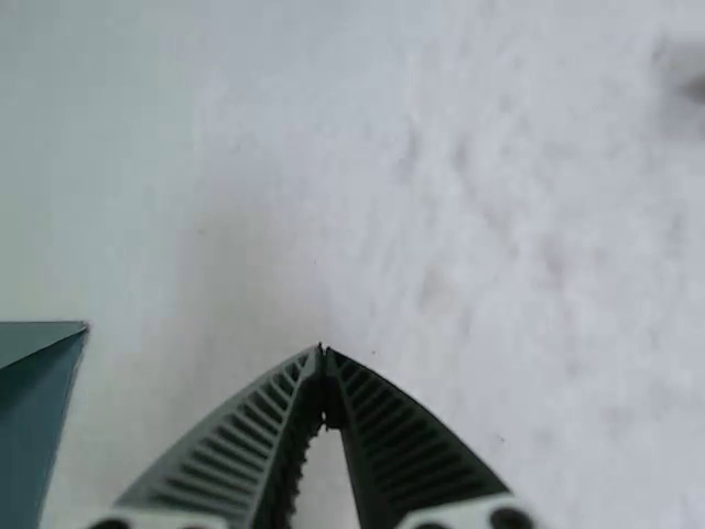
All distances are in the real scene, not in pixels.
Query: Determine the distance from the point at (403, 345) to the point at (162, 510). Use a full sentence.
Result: The vector from the point at (403, 345) to the point at (162, 510) has a length of 3.5 in.
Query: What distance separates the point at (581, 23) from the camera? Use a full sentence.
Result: The photo places the point at (581, 23) at a depth of 6.5 in.
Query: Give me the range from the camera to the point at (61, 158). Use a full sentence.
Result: The range from the camera to the point at (61, 158) is 8.3 in.
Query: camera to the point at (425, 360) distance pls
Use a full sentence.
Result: In this image, the depth of the point at (425, 360) is roughly 5.8 in.
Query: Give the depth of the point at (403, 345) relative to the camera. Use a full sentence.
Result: The z-distance from the camera to the point at (403, 345) is 6.0 in.
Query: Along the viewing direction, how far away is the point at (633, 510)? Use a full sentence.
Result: The distance from the camera to the point at (633, 510) is 4.9 in.
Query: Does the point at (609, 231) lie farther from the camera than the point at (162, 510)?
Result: Yes
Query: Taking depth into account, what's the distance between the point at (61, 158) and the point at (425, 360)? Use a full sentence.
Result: From the point at (61, 158) to the point at (425, 360) it is 6.7 in.
